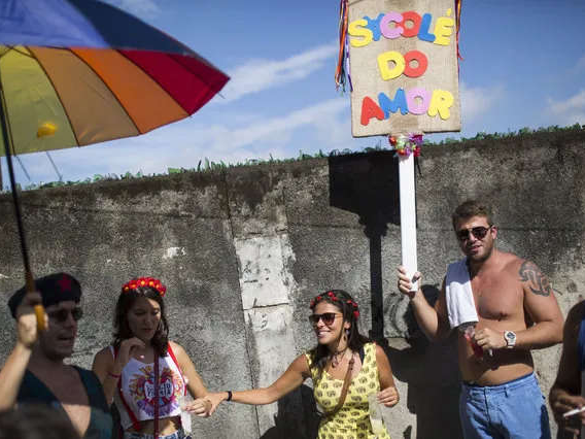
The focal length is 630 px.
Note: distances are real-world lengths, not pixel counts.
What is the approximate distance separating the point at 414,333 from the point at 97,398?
7.50 feet

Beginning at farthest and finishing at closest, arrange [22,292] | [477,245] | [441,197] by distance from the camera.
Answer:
[441,197] → [477,245] → [22,292]

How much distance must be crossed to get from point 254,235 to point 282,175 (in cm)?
47

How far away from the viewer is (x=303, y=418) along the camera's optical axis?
445 cm

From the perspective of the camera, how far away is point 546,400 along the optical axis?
4323 mm

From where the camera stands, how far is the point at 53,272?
4345 millimetres

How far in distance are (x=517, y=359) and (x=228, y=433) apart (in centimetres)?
208

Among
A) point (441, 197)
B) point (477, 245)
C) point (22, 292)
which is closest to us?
point (22, 292)

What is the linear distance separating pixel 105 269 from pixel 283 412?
1608 millimetres

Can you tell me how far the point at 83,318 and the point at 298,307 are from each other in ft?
4.91

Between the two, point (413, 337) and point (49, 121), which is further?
point (413, 337)

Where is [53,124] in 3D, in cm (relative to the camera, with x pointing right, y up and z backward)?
(-121, 48, -317)

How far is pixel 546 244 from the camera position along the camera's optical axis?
428cm

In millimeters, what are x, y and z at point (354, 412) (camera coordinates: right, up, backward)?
(369, -1144, -3728)

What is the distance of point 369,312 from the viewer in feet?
14.5

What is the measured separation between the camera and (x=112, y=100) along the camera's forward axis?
3.09 meters

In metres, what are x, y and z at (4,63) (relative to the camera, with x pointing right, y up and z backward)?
(-1.35, 0.73, -2.96)

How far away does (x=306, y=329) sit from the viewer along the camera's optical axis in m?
4.45

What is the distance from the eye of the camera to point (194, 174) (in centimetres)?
447

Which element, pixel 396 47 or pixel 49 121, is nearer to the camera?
pixel 49 121

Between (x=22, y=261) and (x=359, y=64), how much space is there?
263cm

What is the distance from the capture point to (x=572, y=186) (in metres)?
4.23
